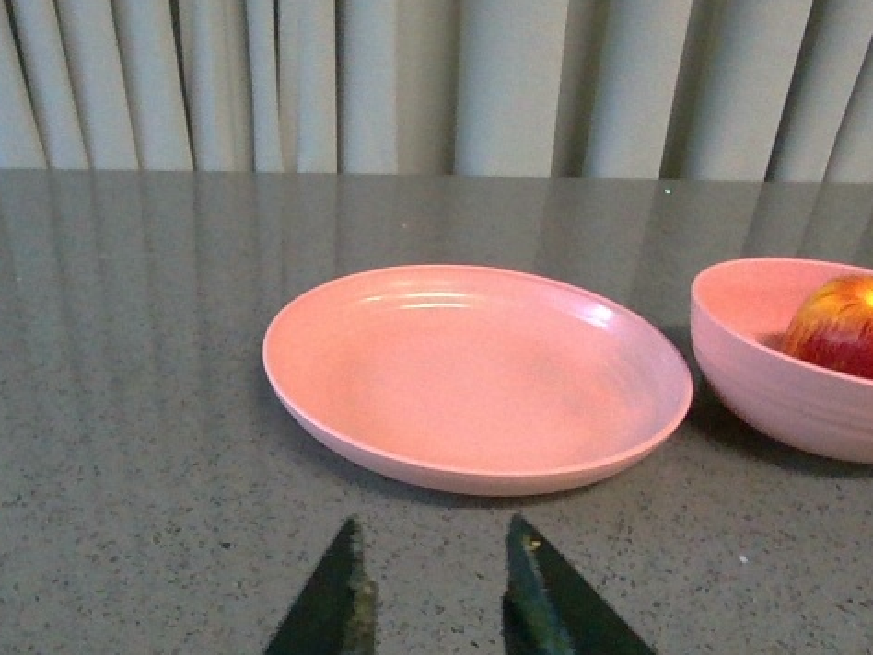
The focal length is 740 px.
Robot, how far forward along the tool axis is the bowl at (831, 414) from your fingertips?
15.5 cm
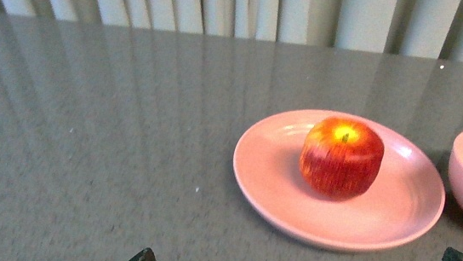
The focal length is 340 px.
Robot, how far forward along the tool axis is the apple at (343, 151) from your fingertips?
17.0 cm
